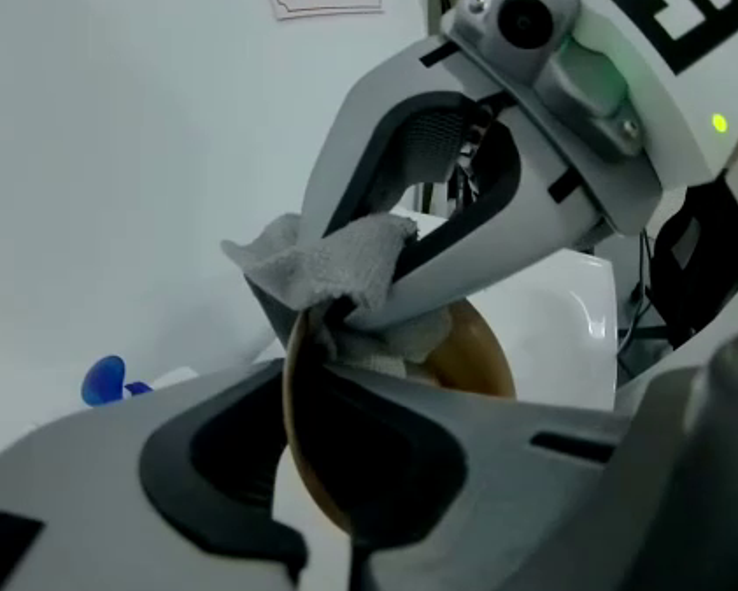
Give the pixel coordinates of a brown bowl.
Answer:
(493, 355)

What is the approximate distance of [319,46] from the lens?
0.244 meters

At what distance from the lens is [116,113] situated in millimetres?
112

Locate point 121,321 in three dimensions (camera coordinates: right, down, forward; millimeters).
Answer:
(-233, 40, 189)

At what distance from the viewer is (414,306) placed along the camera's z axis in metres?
0.112

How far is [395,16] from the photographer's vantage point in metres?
0.333

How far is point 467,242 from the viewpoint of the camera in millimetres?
105

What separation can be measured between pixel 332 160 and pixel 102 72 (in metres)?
0.213

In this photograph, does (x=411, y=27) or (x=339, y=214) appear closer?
(x=339, y=214)

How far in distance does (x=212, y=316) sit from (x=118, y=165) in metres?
0.195

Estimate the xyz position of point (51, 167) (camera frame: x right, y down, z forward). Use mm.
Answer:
(-231, -83, 89)

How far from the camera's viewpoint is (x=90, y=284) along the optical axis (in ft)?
0.497

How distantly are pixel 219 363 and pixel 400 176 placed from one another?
31.6 centimetres

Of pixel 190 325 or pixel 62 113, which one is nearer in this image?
pixel 62 113

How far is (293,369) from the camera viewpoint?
9.0 cm

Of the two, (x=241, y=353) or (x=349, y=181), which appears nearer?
(x=349, y=181)

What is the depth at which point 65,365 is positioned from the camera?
15.3 cm

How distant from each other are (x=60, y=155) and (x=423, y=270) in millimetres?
261
